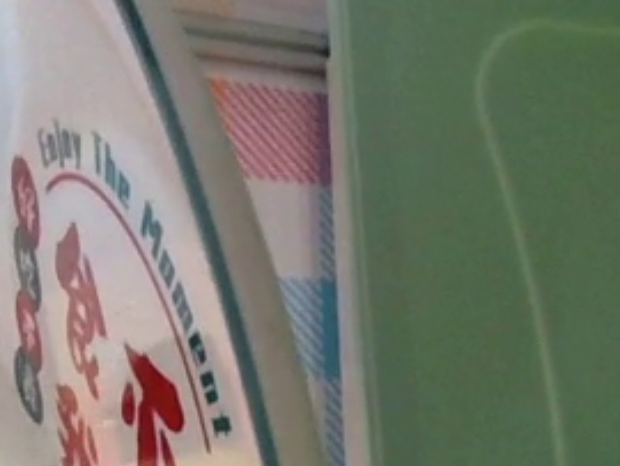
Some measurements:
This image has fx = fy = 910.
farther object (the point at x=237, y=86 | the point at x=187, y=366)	The point at x=237, y=86
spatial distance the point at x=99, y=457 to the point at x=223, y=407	5 cm
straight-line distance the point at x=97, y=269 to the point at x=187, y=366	3 cm
